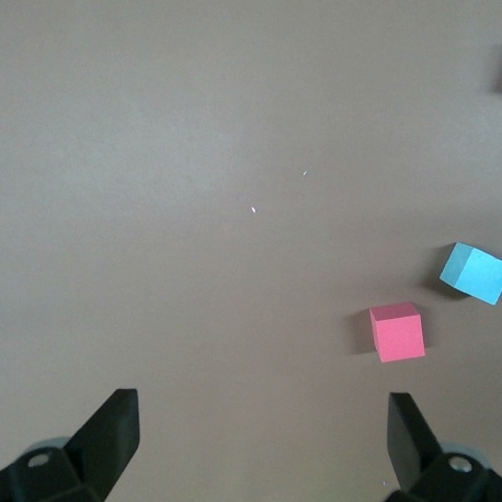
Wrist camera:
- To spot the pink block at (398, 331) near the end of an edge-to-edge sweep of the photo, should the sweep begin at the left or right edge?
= left
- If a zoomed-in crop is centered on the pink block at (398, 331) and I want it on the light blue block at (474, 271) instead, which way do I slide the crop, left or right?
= right
